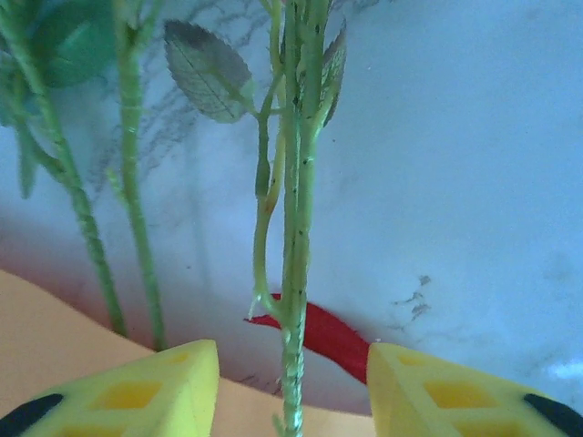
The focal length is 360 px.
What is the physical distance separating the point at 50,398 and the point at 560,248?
128 mm

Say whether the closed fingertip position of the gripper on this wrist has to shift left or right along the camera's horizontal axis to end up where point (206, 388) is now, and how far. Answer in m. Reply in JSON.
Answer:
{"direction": "left", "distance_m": 0.020}

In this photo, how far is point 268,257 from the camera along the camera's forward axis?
0.132 metres

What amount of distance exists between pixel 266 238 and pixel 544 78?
9.4 centimetres

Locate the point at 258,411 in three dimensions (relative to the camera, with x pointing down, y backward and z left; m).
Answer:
(0.070, -0.132, 0.012)

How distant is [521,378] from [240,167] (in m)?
0.116

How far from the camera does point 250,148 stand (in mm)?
124

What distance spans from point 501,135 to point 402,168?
0.092 feet

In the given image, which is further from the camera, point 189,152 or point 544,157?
point 189,152

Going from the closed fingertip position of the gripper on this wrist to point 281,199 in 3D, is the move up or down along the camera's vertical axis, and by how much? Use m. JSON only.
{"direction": "up", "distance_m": 0.044}

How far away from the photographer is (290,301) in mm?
99

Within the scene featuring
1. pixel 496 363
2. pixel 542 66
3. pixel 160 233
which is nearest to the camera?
pixel 542 66

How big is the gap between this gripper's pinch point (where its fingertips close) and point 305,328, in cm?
3.9

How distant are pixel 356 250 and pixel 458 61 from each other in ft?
0.209

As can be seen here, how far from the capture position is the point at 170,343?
157mm

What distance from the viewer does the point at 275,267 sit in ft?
0.433

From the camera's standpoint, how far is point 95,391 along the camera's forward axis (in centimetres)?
6.6

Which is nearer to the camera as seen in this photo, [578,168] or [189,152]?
[578,168]

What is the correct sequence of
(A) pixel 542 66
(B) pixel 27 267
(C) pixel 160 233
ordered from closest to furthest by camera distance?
1. (A) pixel 542 66
2. (C) pixel 160 233
3. (B) pixel 27 267

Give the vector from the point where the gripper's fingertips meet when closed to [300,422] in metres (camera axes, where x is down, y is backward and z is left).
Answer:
(0.030, -0.024, -0.002)

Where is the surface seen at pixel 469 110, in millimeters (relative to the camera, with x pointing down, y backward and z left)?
(-31, -101, -51)

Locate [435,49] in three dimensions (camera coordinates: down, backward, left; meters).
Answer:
(-0.048, -0.100, -0.041)

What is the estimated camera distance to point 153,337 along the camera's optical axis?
159 mm

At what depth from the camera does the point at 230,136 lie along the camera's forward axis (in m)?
0.126

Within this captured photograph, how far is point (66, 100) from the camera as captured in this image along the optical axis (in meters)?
0.144

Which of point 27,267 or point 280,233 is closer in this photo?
point 280,233

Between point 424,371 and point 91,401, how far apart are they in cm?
6.4
